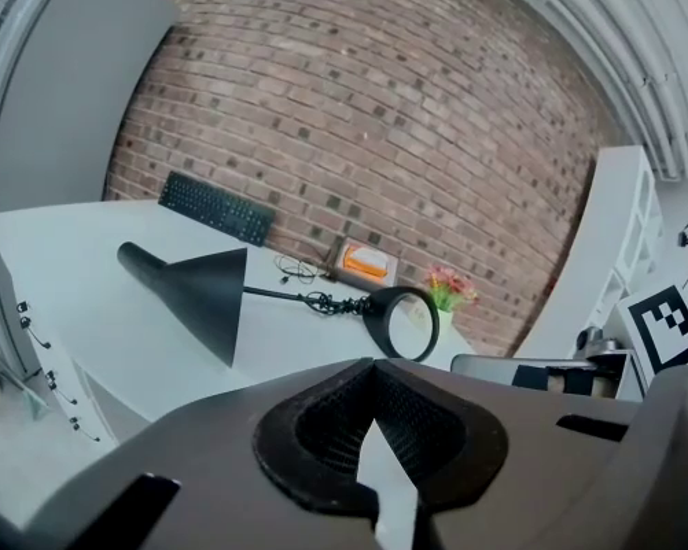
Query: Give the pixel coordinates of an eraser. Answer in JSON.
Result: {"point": null}
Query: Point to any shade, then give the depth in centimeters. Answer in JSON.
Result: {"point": [199, 292], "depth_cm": 20}
